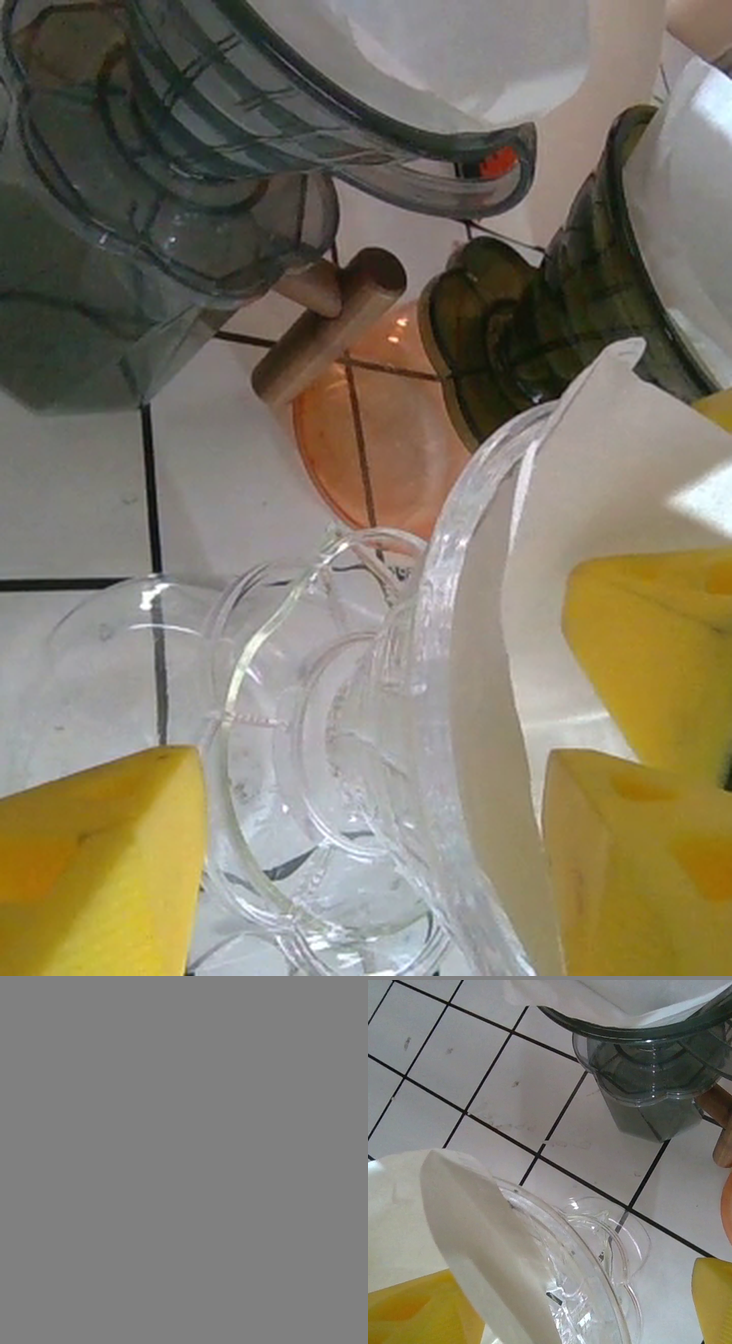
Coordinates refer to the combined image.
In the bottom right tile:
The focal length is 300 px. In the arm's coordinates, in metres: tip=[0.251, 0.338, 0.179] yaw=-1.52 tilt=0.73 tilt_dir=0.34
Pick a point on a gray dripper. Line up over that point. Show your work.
Gray dripper: at (659, 1094)
Where the gripper would land: (638, 1248)
Error right in the picture ≈ 0.026 m
Error up in the picture ≈ 0.090 m
Picture right, in the arm's axes = (cos(yaw), sin(yaw)) = (cos(-1.52), sin(-1.52)) = (0.051, -0.999)
Picture up, in the arm's axes = (-sin(yaw), cos(yaw)) = (0.999, 0.051)
Move = error right × picture right + error up × picture up = 0.026 × (0.051, -0.999) + 0.090 × (0.999, 0.051) = (0.091, -0.021) m
New position = tip + move = (0.251, 0.338) + (0.091, -0.021) = (0.342, 0.317) m
Length of the move = √(0.091² + (-0.021)²) = 0.093 m
Lined up before the move (within 0.02 m)? 0.093 ≥ 0.02, so no
